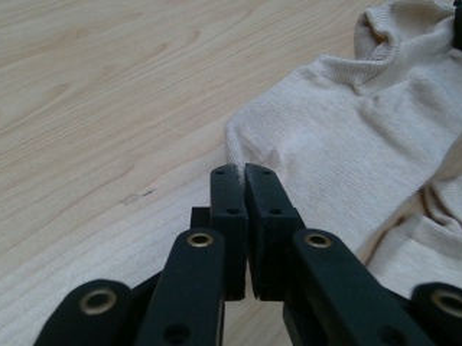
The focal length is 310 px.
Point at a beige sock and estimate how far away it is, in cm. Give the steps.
Pixel: (357, 124)
Opposite edges: (315, 61), (432, 170)
Size in pixels = sqrt((432 - 315)^2 + (170 - 61)^2) = 160 px
True size: about 7.6 cm
Depth = focal length * true size / size in pixels = 310 * 7.6 / 160 = 14.7 cm
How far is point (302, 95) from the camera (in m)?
0.15
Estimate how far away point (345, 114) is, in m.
0.14
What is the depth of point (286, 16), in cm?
28.7
